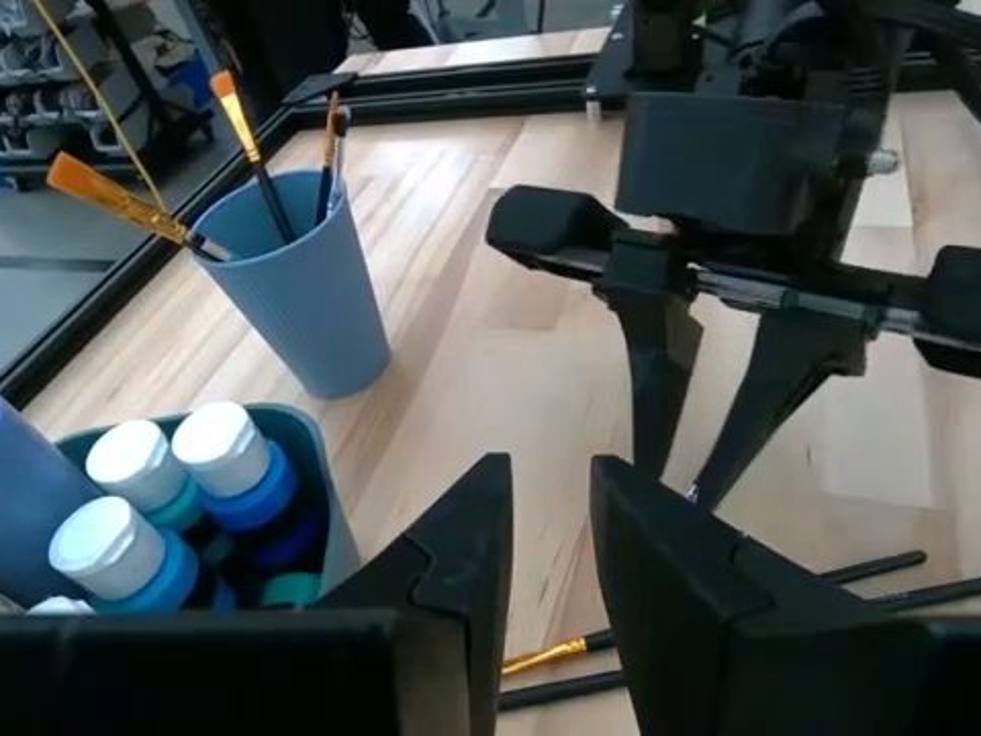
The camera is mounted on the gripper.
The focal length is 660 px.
Q1. Judged from the camera's view, is the sentence 'the blue paint bottle near [268, 512] is not on the gripper's right' false or true?
A1. true

Q2. If fog creeps into the image from the bottom edge, which of the blue paint bottle near [268, 512] or the cup is swallowed first?
A2. the blue paint bottle

